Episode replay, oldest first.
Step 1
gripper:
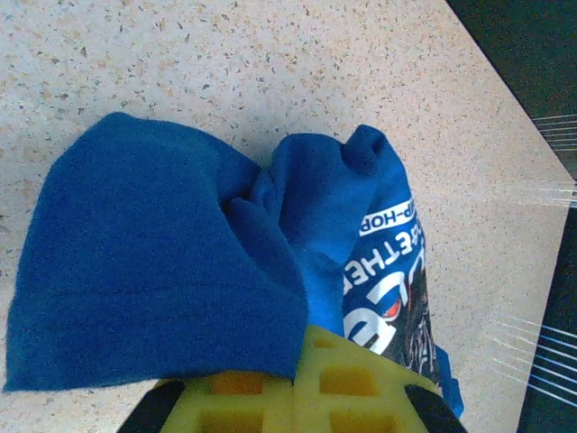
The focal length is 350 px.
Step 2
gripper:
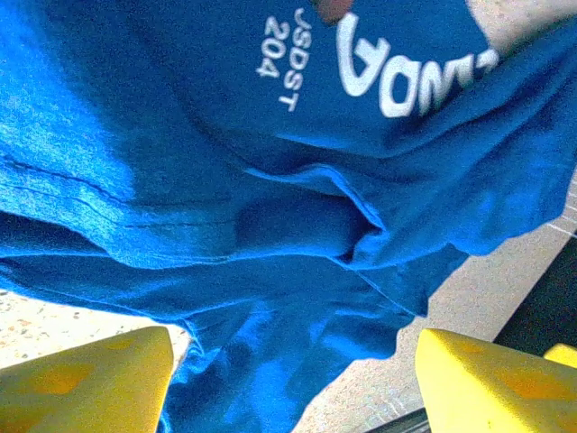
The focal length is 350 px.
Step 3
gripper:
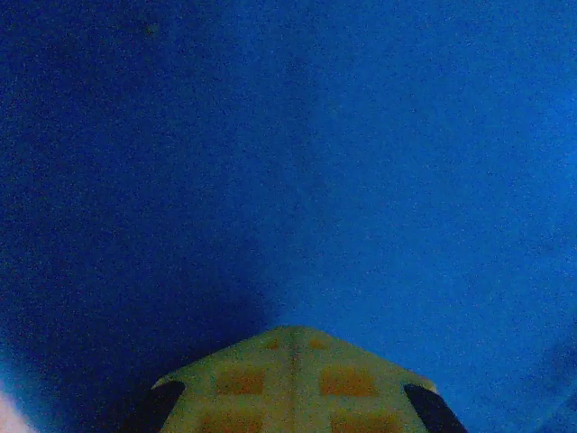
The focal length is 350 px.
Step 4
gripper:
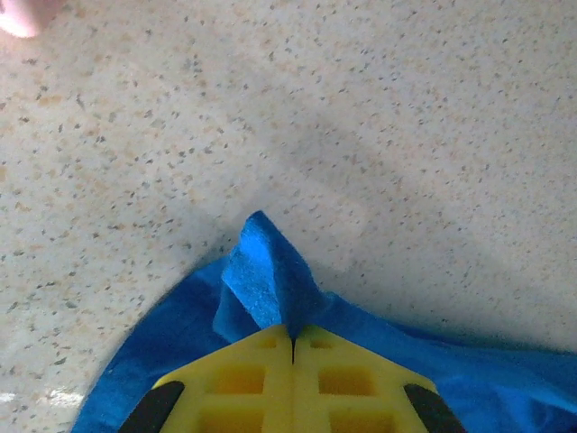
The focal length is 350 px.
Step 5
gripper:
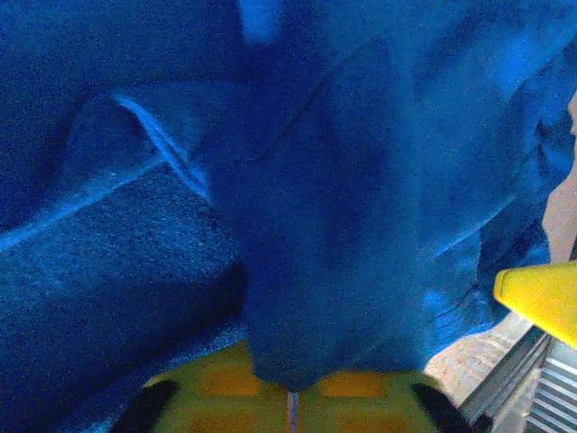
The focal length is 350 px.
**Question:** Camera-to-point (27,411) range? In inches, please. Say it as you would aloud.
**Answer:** three inches

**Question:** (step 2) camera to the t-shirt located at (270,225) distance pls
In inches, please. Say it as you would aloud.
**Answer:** six inches

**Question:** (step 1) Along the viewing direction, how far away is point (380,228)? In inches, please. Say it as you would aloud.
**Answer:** eight inches

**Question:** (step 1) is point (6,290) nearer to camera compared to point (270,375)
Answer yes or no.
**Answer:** no

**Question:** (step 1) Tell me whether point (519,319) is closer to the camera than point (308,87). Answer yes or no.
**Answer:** no

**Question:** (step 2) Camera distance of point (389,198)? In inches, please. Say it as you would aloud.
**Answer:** six inches

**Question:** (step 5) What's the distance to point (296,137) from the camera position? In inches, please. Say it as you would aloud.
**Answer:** three inches

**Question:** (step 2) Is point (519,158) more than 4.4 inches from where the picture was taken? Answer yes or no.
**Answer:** yes

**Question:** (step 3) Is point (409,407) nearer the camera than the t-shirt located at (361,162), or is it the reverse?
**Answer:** point (409,407)

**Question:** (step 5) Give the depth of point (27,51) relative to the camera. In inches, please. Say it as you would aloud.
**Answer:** two inches

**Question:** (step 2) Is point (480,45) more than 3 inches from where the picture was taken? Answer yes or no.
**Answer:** yes

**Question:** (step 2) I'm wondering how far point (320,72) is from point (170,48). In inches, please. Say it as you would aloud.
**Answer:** two inches

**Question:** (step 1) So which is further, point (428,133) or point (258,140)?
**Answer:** point (428,133)

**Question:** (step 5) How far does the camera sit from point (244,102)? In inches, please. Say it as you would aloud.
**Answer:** three inches

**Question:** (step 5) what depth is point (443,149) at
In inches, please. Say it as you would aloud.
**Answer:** five inches

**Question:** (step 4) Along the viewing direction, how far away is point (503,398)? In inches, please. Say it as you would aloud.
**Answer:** eleven inches

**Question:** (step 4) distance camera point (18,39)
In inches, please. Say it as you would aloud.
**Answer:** five inches

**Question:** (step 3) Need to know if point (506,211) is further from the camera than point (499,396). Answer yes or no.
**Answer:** no

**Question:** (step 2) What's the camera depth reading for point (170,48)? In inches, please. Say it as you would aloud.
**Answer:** four inches

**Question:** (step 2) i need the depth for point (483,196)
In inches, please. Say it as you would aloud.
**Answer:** eight inches

